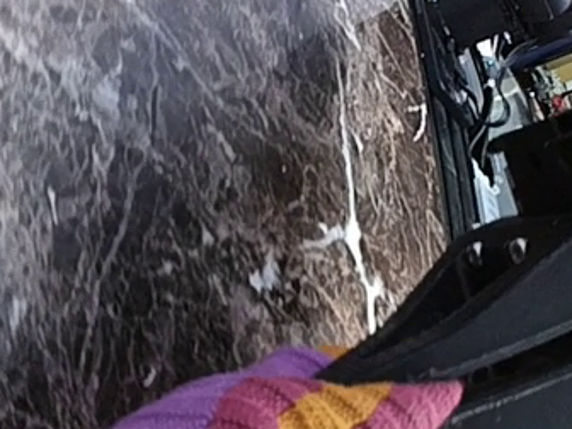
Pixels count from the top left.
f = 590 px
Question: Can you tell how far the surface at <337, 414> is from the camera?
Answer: About 99 millimeters

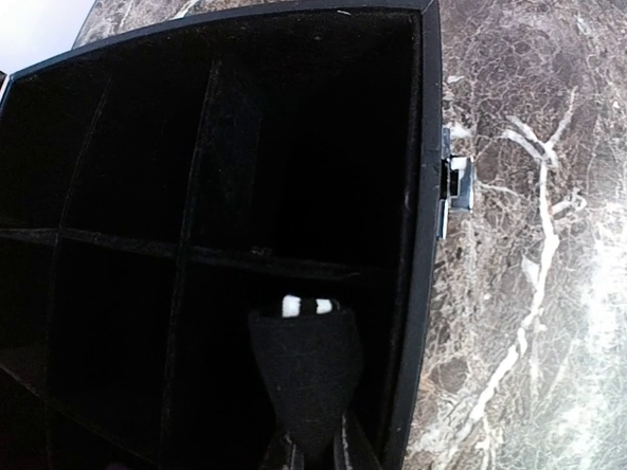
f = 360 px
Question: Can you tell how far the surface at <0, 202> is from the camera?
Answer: About 162 millimeters

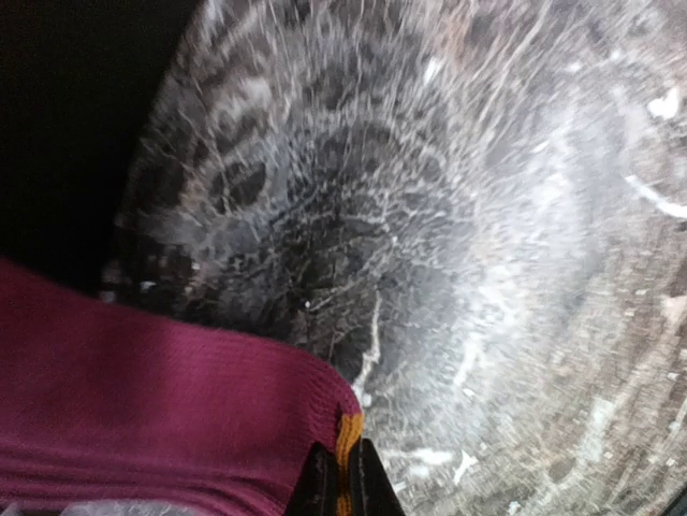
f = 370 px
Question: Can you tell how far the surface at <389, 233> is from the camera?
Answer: About 107 millimeters

